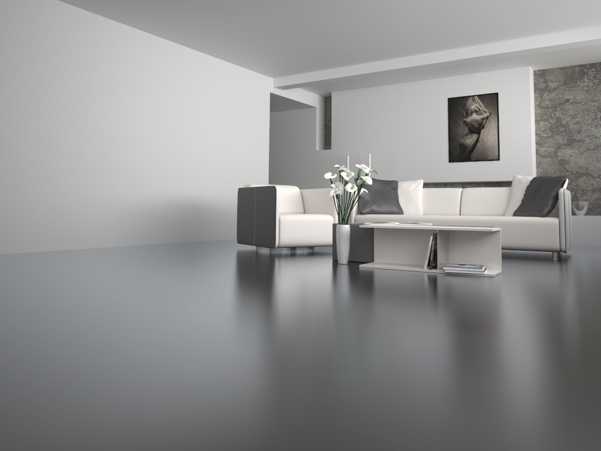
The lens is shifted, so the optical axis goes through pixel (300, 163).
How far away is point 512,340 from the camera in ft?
5.71

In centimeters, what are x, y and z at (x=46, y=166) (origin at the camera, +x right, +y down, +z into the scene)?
(-247, 3, 503)

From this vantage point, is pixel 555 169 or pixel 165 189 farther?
pixel 555 169

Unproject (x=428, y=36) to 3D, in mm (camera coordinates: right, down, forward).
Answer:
(1525, -1513, 6172)

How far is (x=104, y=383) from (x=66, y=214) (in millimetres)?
4342

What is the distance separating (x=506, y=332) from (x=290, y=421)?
1101mm

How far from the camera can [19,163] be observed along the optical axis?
189 inches

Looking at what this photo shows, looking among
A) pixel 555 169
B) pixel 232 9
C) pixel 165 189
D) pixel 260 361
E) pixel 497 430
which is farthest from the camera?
pixel 555 169

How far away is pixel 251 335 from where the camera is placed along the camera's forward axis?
1774mm

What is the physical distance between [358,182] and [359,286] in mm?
1292

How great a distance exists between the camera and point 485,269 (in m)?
3.57

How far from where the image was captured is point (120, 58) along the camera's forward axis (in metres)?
5.81

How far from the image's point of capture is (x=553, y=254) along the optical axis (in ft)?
16.3

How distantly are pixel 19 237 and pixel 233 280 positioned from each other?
109 inches

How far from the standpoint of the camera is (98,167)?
18.1 ft

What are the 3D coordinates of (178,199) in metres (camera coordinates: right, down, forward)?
(-1.52, 0.45, 6.45)

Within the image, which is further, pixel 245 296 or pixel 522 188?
pixel 522 188

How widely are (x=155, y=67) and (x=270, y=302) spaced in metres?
4.52

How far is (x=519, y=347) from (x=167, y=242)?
5.19m

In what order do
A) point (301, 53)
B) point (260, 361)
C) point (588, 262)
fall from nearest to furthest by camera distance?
1. point (260, 361)
2. point (588, 262)
3. point (301, 53)

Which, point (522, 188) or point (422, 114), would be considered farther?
point (422, 114)

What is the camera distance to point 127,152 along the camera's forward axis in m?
5.84

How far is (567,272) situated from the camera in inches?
147
